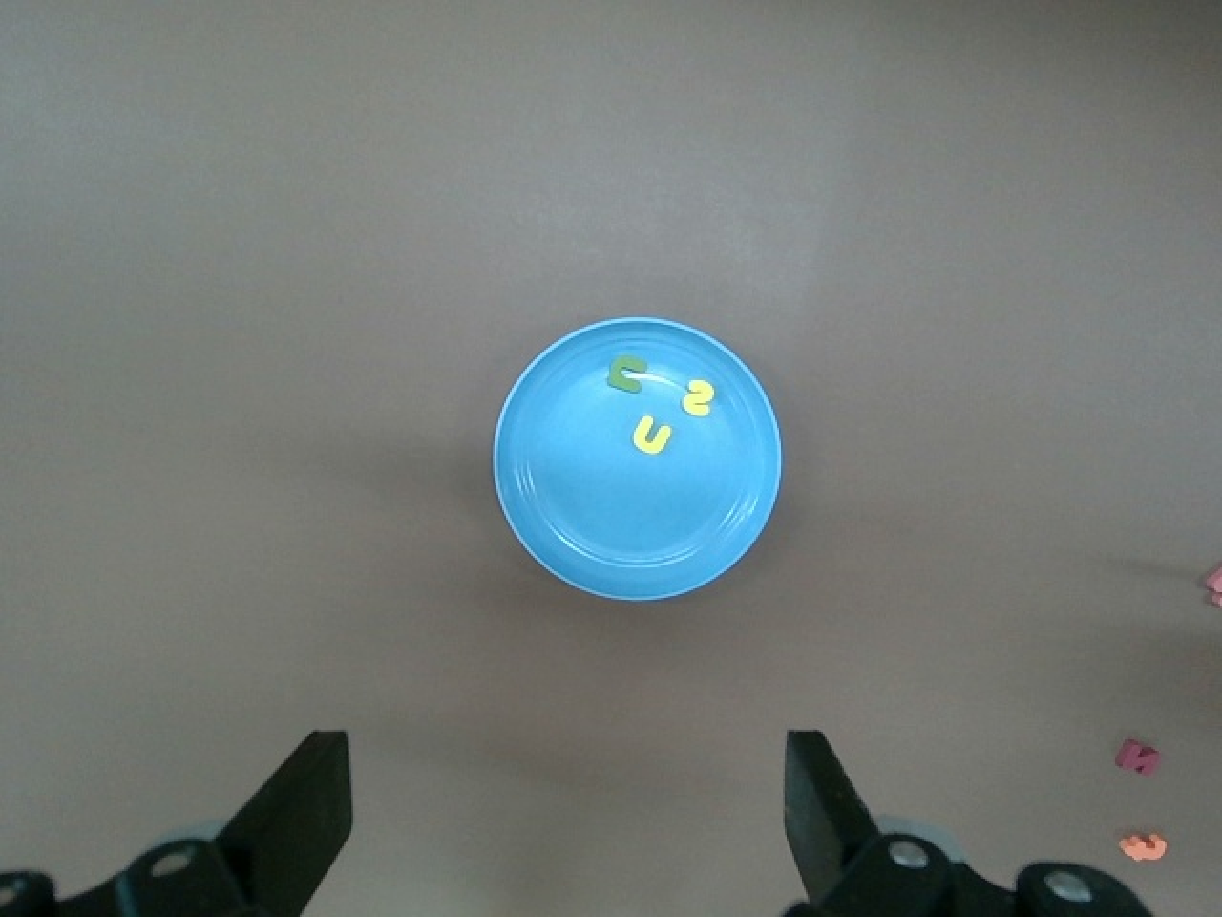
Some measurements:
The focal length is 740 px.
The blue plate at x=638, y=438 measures twenty centimetres across.
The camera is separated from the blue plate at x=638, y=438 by fifty-two centimetres.
